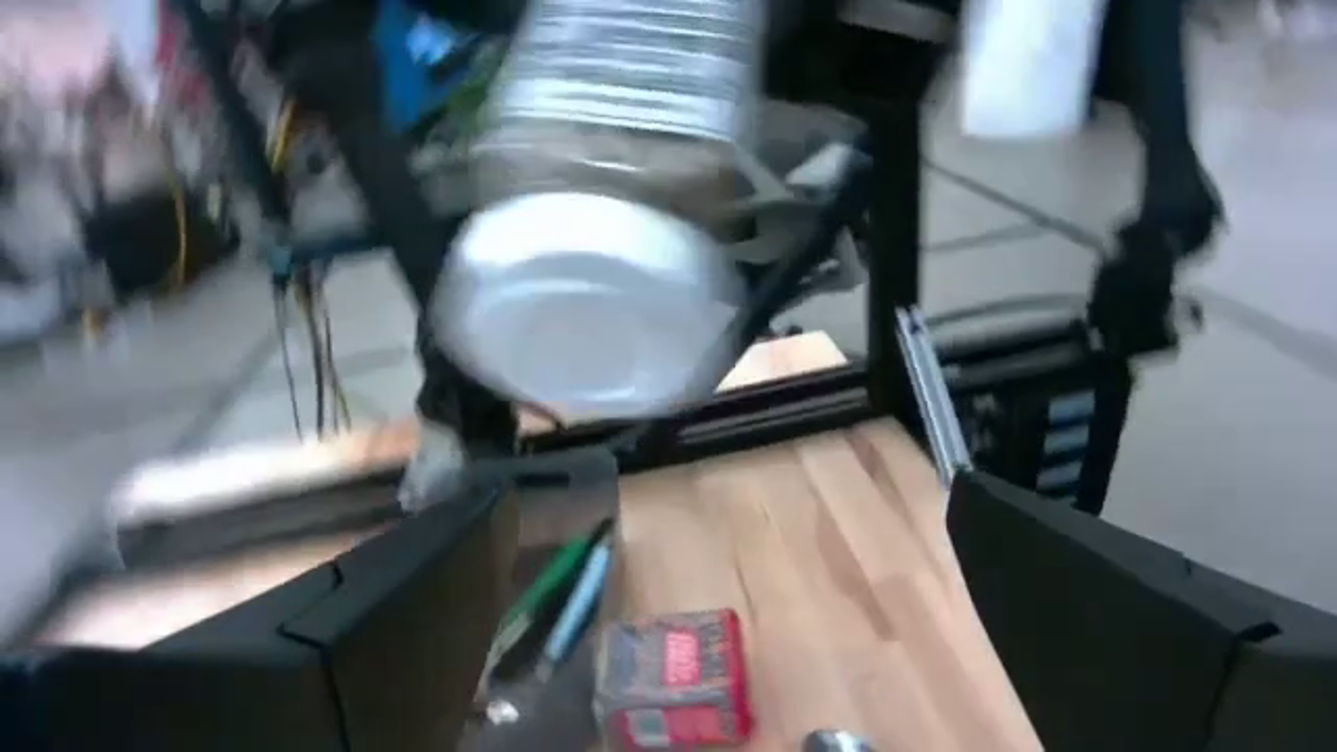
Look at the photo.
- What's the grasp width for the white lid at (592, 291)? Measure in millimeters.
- 45 mm.
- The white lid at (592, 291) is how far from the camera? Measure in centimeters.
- 10.2 cm.
